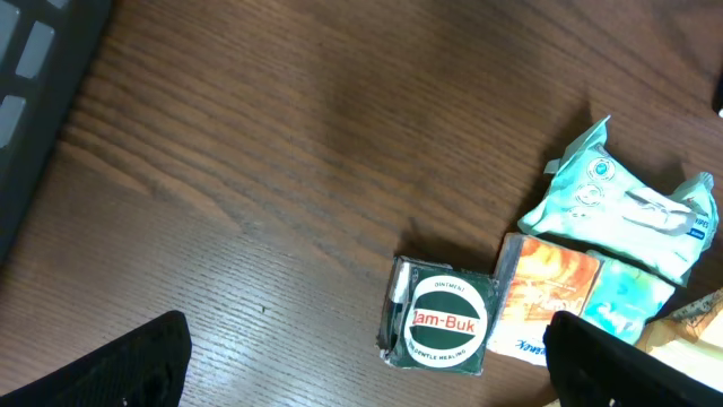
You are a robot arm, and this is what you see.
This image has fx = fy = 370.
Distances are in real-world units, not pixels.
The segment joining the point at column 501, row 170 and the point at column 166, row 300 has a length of 232 mm.
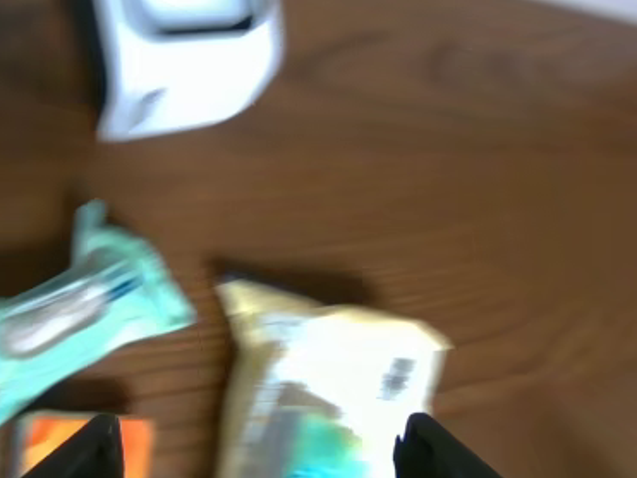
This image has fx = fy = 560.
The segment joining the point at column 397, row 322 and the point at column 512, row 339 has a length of 171 mm.
